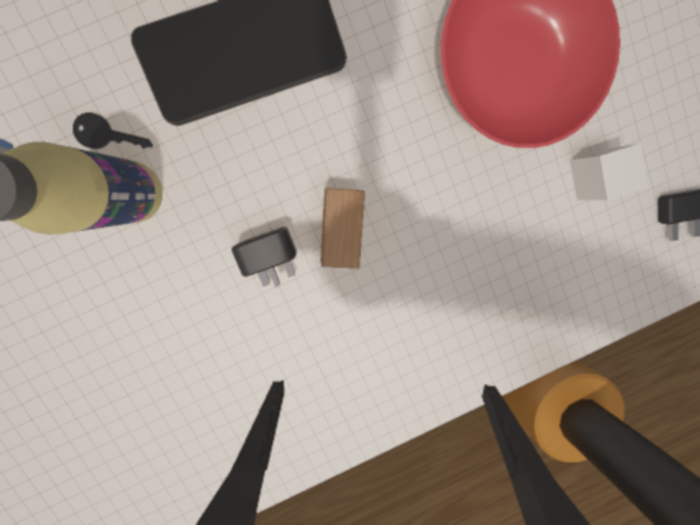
Give me the in-plane correction for aiming the gripper at the cube @ (609,172).
Answer:
Right 18.6 cm, up 2.9 cm.
Give me the in-plane correction for aiming the gripper at the bottle.
Answer:
Left 15.3 cm, up 5.0 cm.
Give me the in-plane correction for aiming the gripper at the phone.
Answer:
Left 10.2 cm, up 11.2 cm.
Give me the in-plane correction for aiming the gripper at the key.
Answer:
Left 20.2 cm, up 6.0 cm.
Give me the in-plane correction for aiming the gripper at the bowl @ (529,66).
Answer:
Right 12.8 cm, up 10.3 cm.
Along the gripper's forward direction, how far do the fingertips have left to the bottle?
Answer:
8.0 cm.
